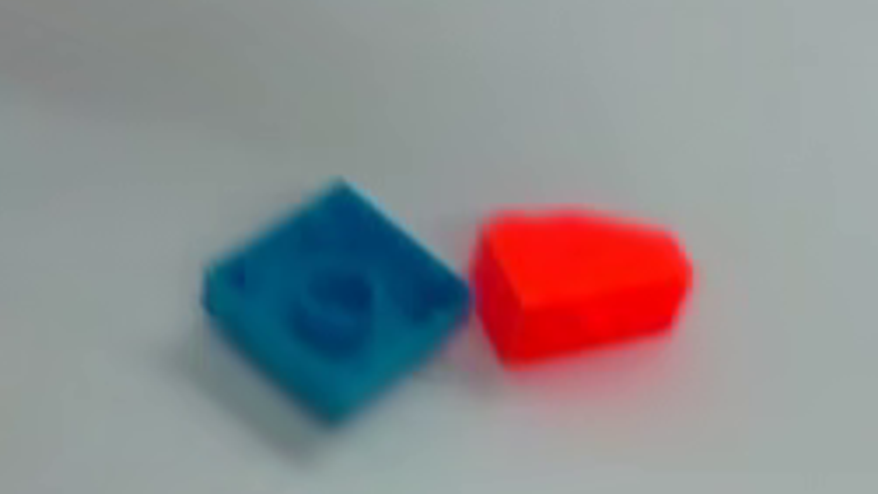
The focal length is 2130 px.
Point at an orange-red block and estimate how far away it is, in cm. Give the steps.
Location: (564, 282)
Endpoints: (477, 297), (682, 253)
Apparent span = sqrt((682 - 477)^2 + (297 - 253)^2) = 210 px
True span ≈ 3.5 cm
Distance = focal length * true span / apparent span = 2130 * 3.5 / 210 = 35.5 cm
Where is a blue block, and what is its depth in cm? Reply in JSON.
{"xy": [330, 299], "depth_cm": 34.4}
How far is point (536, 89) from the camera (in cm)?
39.1
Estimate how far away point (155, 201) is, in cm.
36.0
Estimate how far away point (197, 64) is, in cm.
38.0
